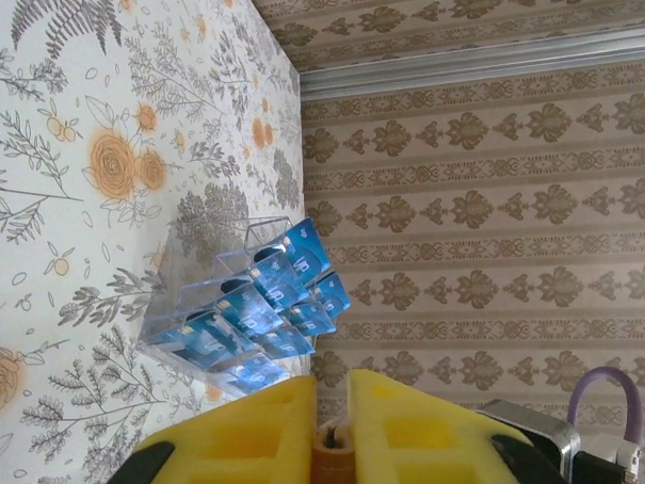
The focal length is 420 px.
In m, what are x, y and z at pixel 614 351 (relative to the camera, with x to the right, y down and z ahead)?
(0.462, 0.173, 0.650)

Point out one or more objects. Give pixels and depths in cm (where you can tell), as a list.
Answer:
- clear tray [178,324]
- card holder [232,315]: 32.6 cm
- blue cards [289,273]: 33.6 cm

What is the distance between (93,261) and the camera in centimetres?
25.1

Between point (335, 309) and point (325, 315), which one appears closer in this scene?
point (325, 315)

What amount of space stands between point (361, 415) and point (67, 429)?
0.743ft

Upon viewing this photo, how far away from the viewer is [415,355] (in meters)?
0.728

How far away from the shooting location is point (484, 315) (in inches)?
27.69

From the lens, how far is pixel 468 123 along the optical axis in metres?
0.730

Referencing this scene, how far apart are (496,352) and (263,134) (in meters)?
0.515

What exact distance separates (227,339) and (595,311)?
61.4 cm

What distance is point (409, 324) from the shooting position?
733mm

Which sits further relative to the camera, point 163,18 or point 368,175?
point 368,175

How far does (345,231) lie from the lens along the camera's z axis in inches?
30.43

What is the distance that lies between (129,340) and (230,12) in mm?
375

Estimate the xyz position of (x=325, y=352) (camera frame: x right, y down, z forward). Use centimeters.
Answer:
(0.6, 20.3, 76.7)

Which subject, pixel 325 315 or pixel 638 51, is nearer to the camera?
pixel 325 315

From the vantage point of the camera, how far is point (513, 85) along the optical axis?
2.348 ft

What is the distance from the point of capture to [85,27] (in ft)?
0.829
